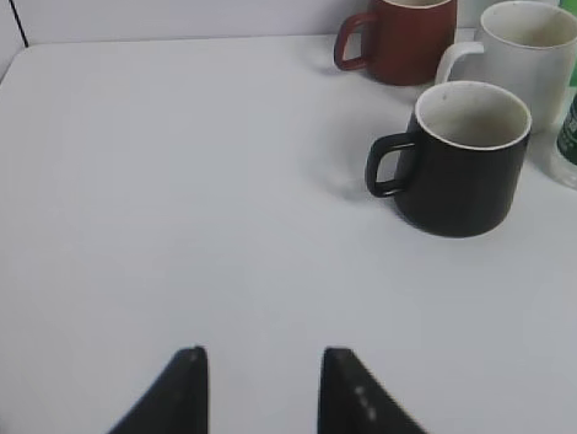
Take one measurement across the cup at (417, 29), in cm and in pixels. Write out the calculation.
Actual size: about 9.0 cm
Edges: (362, 13), (451, 40)
Size in pixels = sqrt((451 - 362)^2 + (40 - 13)^2) = 93 px
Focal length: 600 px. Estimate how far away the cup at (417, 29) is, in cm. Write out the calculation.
Distance from the camera = focal length * actual size / size in pixels = 600 * 9.0 / 93 = 58.1 cm
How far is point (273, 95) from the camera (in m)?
0.604
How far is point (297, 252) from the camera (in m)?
0.460
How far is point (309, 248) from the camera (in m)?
0.463
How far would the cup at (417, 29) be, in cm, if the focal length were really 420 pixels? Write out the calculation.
Distance from the camera = focal length * actual size / size in pixels = 420 * 9.0 / 93 = 40.6 cm
